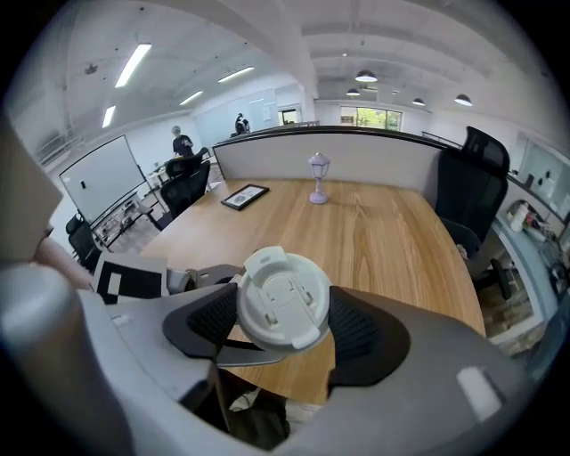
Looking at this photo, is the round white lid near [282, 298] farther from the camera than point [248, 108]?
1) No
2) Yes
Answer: 1
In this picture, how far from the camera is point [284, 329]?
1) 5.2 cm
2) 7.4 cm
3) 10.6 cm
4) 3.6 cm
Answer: 2
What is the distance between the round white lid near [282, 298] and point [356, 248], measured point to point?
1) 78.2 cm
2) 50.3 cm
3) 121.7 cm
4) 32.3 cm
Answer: 4
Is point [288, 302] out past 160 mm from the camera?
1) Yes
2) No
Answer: 2
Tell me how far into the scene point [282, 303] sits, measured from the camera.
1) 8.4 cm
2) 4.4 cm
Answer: 1
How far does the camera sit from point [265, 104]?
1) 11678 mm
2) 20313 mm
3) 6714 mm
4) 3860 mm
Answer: 4
